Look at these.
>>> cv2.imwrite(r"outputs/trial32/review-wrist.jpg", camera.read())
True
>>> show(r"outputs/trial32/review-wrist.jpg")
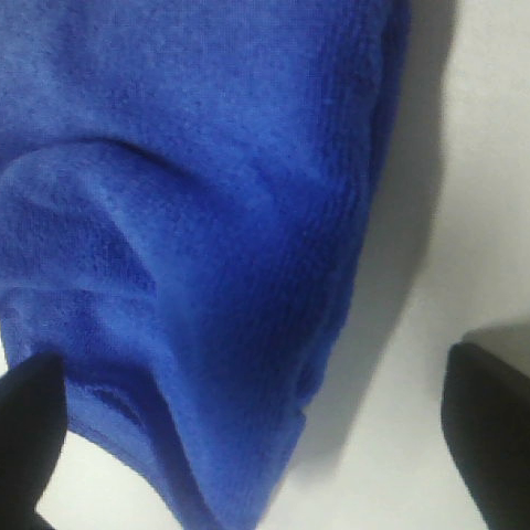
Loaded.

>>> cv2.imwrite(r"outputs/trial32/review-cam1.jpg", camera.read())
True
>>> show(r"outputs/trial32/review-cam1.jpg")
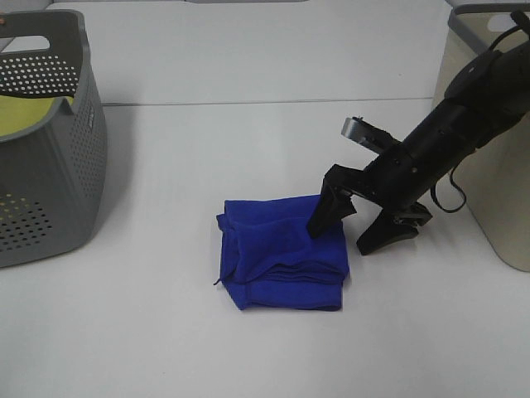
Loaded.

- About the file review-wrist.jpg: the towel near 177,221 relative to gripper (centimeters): left by 1.5, then up by 3.8, then forward by 0.3
